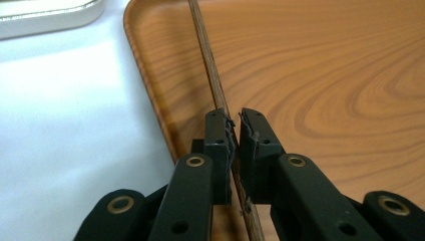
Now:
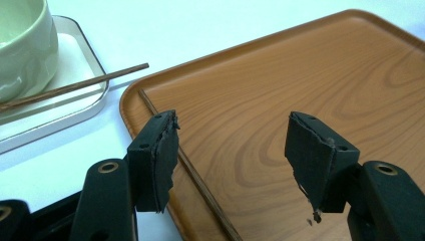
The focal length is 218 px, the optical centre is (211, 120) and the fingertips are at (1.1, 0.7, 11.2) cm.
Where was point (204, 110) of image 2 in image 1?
[235, 50]
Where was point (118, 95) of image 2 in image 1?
[122, 4]
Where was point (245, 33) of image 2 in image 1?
out of view
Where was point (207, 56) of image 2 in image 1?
out of view
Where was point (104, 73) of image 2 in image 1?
out of view
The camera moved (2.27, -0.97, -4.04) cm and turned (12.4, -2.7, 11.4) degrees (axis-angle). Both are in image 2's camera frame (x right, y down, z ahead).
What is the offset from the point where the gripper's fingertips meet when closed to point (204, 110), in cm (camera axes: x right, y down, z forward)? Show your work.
Match in image 1: (235, 50)
Lens distortion: small
Without the rotation = (235, 50) rotated by (-12.4, 2.7, -11.4) degrees = (235, 95)
Parallax in x = 235 - 204 = 31 px
Pixels from centre = 235 - 211 = 24 px
Depth = (focal length * move right - pixels from centre * move ahead) / parallax = (218 * 2.27 - 24 * (-4.04)) / 31 = (494.86 - (-96.96)) / 31 = 591.82 / 31 = 19.1 cm
Right of the camera = (x - centre x) * depth / focal length = (204 - 211) * 19.1 / 218 = -0.6 cm
Down from the camera = (y - centre y) * depth / focal length = (110 - 120) * 19.1 / 218 = -0.9 cm
Offset = (right, down, depth) - fingertips = (-0.6, -0.9, 19.1) - (1.1, 0.7, 11.2) = (-1.7, -1.6, 7.9) cm
If I closed now, would that point be between the fingertips? no
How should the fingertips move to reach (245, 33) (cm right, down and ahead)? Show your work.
Match in image 1: out of view, so can't triangulate
Estimated depth ~ 27.9 cm
Right of the camera = (x - centre x) * depth / focal length = (245 - 211) * 27.9 / 218 = 4.4 cm
Down from the camera = (y - centre y) * depth / focal length = (33 - 120) * 27.9 / 218 = -11.1 cm
Offset = (right, down, depth) - fingertips = (4.4, -11.1, 27.9) - (1.1, 0.7, 11.2) = (3.3, -11.8, 16.7) cm
If I closed now, would that point be between the fingertips? no
